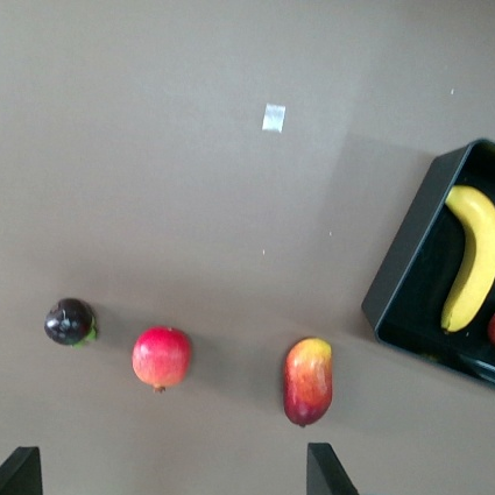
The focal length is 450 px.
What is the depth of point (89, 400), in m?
0.664
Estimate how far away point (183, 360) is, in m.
0.589
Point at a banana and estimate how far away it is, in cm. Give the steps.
Position in the image: (469, 204)
Endpoints: (471, 320), (475, 188)
Span in pixels = √((475 - 471)² + (320 - 188)²) = 132 px
Actual span ≈ 16.3 cm
Distance = focal length · actual span / span in pixels = 450 · 16.3 / 132 = 55.6 cm
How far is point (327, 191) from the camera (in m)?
0.577
